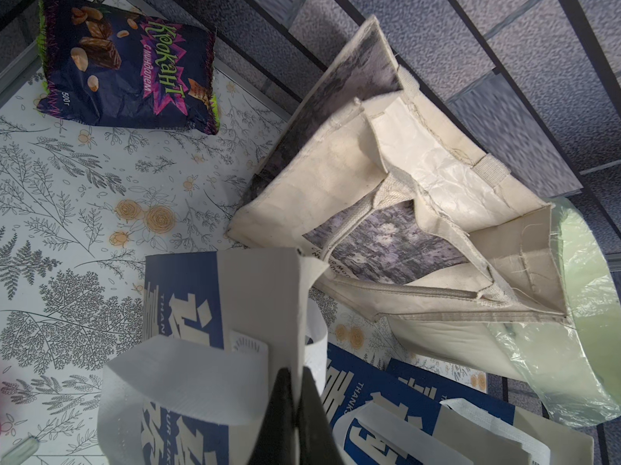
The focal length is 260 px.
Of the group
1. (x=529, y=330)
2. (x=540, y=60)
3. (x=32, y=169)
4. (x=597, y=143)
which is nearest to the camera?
(x=32, y=169)

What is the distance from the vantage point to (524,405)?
0.75 meters

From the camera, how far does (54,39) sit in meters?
0.30

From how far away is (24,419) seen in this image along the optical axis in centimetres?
24.8

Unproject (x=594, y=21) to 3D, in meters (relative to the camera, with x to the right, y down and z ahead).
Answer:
(0.353, -0.250, 0.356)

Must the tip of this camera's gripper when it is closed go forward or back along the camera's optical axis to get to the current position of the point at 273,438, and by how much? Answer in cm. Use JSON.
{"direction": "back", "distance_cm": 3.2}

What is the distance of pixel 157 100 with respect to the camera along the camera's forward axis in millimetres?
337

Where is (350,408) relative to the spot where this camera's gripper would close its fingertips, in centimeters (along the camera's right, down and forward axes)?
(5.7, 16.1, 24.7)

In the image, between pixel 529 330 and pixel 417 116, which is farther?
pixel 529 330

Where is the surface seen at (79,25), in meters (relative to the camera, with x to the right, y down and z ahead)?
(-0.290, -0.244, 0.305)

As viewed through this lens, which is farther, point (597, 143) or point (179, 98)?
point (597, 143)

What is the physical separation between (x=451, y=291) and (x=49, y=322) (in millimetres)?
469

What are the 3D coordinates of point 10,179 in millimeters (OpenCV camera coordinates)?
(-347, -58, 275)

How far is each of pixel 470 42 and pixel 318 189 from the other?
321 mm

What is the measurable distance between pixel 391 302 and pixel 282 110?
0.42m

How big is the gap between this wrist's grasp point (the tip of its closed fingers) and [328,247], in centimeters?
25.5

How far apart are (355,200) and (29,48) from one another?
0.48m

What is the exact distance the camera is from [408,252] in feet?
1.22

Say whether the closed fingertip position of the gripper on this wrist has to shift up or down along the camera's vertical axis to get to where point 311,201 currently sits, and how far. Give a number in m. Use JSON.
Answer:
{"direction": "up", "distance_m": 0.086}

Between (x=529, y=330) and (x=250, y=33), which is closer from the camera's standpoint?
(x=529, y=330)

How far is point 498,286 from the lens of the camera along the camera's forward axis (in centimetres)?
29.8

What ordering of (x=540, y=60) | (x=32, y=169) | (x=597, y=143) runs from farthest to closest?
(x=597, y=143) → (x=540, y=60) → (x=32, y=169)

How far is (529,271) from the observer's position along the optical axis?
35.0cm

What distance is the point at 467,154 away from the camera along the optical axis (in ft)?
1.25

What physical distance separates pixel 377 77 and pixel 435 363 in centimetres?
62.7

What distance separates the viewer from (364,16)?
390mm

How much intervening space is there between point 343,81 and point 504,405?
48.9cm
